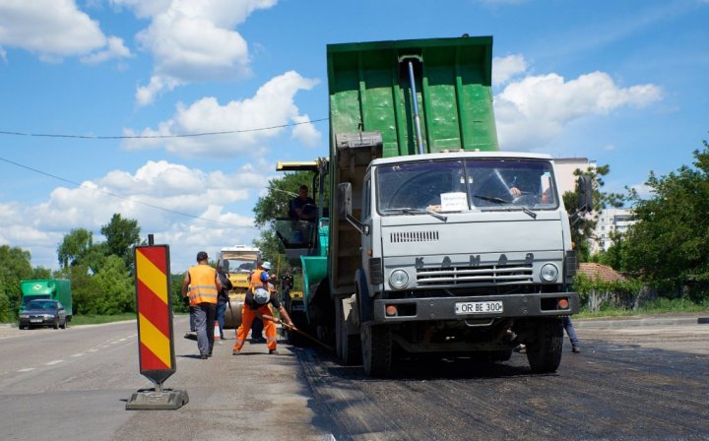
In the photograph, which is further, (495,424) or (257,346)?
(257,346)

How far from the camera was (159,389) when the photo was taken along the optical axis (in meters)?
8.24

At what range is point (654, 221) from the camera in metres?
42.1

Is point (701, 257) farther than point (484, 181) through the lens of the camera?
Yes

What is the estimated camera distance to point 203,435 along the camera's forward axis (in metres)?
6.58

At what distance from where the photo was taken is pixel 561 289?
31.6 ft

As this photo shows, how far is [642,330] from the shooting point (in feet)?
65.7

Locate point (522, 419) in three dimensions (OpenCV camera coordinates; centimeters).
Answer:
(128, 151, 655)

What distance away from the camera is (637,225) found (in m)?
43.2

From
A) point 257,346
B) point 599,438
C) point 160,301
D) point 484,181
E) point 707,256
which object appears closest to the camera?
point 599,438

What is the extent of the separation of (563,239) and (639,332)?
10581 mm

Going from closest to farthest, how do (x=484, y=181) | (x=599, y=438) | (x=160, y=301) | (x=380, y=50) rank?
(x=599, y=438) → (x=160, y=301) → (x=484, y=181) → (x=380, y=50)

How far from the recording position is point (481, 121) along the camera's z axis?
1196 cm

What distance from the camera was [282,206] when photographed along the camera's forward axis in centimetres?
7750

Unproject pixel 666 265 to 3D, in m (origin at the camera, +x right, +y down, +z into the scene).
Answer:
(14.83, 2.13, 41.06)

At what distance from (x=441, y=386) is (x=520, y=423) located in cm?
265

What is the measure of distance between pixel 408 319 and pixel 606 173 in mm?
56120

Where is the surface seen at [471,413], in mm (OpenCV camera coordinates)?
(943, 1563, 6969)

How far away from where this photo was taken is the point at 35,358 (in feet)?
52.5

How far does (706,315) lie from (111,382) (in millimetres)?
21800

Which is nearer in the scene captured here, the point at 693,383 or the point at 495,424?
the point at 495,424

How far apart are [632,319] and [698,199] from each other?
1738 cm

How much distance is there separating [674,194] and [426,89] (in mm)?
32975
